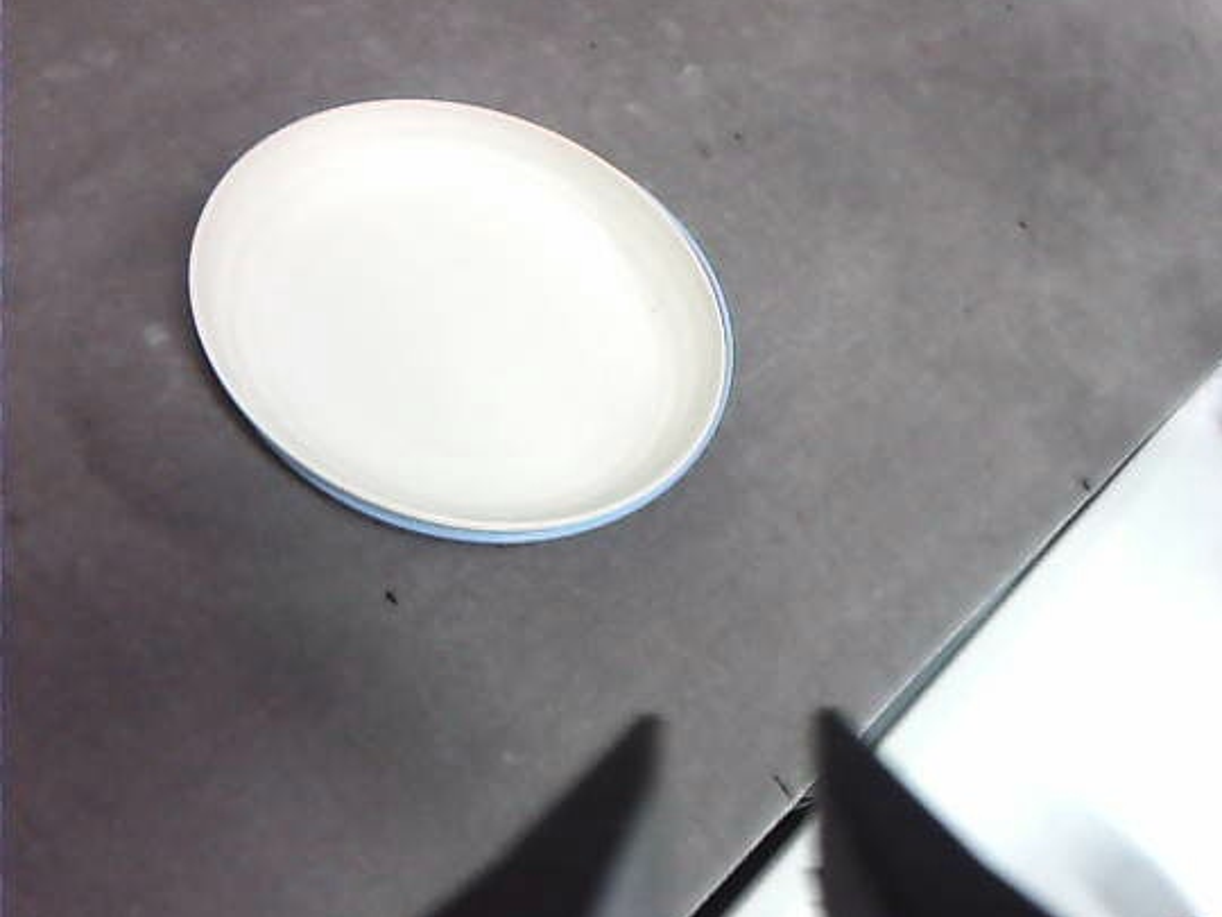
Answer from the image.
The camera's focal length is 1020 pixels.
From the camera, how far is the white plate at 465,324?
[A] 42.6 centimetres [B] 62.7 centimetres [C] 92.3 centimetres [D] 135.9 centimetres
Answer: A
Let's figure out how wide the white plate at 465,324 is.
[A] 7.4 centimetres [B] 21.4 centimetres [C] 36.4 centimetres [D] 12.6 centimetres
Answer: B
